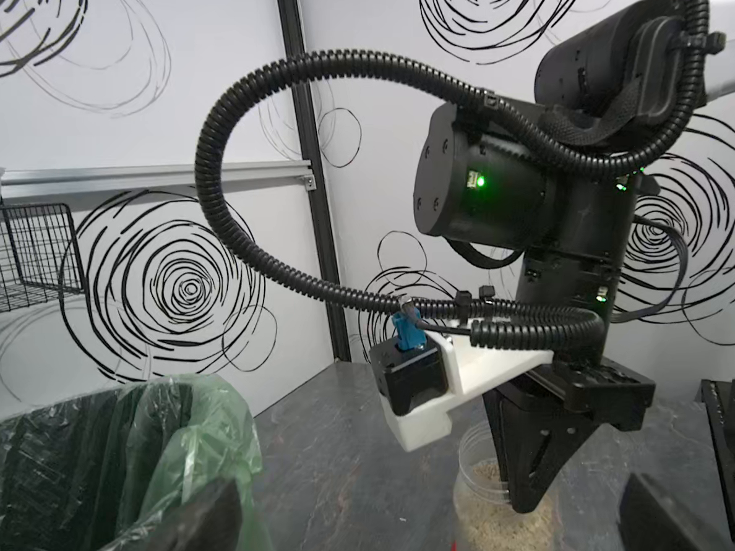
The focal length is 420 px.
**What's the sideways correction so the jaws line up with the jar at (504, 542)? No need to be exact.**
5 centimeters to the right.

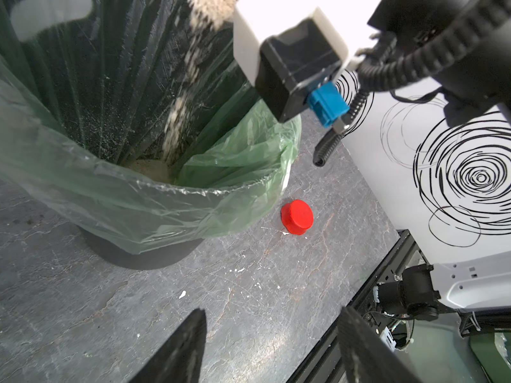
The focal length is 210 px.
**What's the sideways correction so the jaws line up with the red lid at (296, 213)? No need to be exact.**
5 centimeters to the right.

